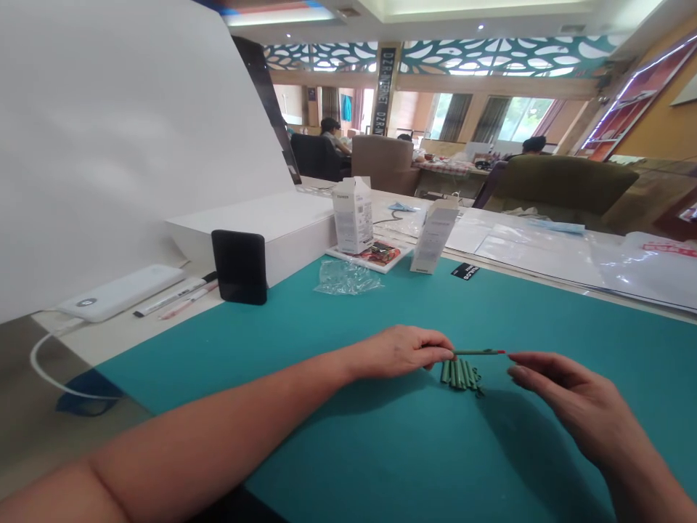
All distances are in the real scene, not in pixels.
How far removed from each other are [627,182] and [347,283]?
197.6 centimetres

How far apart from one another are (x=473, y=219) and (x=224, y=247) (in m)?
0.919

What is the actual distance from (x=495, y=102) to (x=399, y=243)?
6.755m

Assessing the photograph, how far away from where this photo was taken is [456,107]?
5297 millimetres

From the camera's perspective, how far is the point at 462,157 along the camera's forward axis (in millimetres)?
3445

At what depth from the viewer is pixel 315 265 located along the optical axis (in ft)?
1.809

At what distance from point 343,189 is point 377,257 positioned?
0.748 ft

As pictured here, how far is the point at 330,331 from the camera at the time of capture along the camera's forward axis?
0.387 m

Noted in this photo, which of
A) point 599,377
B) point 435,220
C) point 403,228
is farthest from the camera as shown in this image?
point 403,228

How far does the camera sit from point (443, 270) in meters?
0.547

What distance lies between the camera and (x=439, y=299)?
0.457 meters

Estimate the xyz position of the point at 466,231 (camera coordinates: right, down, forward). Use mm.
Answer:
(438, -146, 794)

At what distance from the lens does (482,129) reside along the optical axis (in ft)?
18.417

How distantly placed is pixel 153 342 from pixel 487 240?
873 mm

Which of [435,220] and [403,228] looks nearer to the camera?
[435,220]

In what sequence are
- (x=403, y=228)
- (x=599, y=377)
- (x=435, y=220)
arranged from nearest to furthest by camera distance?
1. (x=599, y=377)
2. (x=435, y=220)
3. (x=403, y=228)

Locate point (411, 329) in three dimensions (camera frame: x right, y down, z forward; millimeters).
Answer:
(75, 107, 263)

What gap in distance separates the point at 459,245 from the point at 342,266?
41.0 centimetres

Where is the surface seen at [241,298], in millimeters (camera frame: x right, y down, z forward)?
(-187, 88, 437)

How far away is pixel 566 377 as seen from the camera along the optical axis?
203mm

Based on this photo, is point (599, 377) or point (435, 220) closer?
point (599, 377)

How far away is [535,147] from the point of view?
225.9cm
